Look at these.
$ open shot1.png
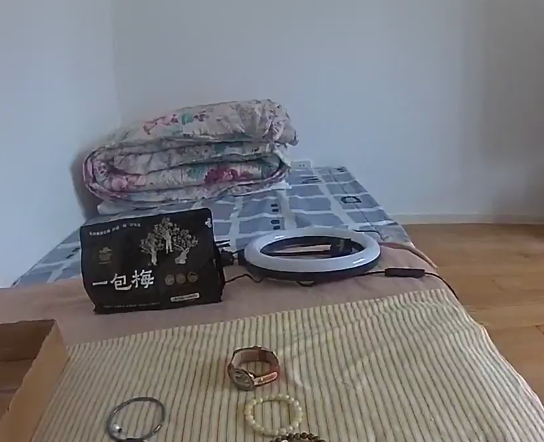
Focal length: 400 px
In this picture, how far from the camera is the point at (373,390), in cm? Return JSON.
{"estimate_cm": 39.6}
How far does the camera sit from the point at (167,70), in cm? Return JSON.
{"estimate_cm": 173.0}
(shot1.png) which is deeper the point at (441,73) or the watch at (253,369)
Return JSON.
{"estimate": "point at (441,73)"}
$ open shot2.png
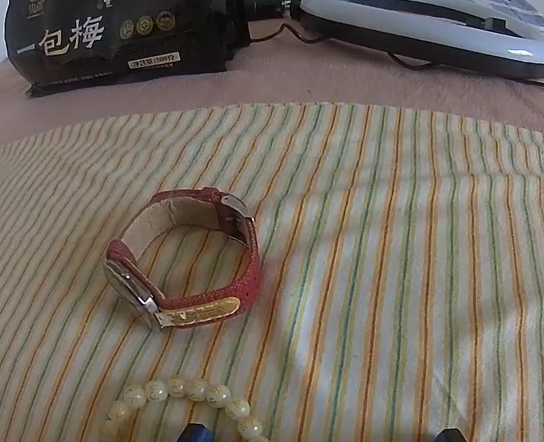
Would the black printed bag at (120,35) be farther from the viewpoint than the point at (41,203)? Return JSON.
{"estimate": true}
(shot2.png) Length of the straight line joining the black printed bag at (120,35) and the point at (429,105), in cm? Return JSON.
{"estimate_cm": 24.8}
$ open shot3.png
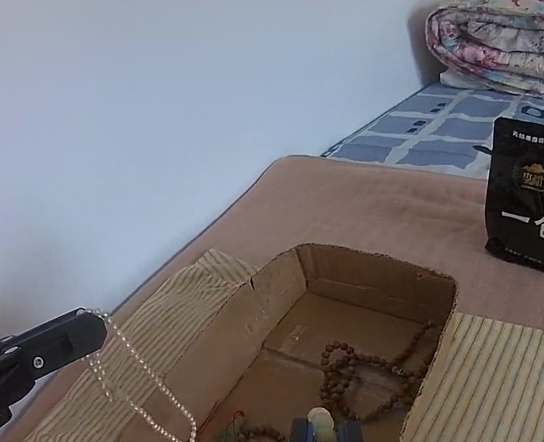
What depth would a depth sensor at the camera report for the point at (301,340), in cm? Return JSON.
{"estimate_cm": 35.1}
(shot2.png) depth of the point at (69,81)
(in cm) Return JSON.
{"estimate_cm": 33.8}
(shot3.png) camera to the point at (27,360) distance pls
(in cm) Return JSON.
{"estimate_cm": 14.3}
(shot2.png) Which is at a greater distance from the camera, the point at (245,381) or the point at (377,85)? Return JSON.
{"estimate": "point at (377,85)"}
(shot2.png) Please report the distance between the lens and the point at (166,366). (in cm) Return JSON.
{"estimate_cm": 13.0}
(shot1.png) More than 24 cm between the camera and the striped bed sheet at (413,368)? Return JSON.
{"estimate": true}
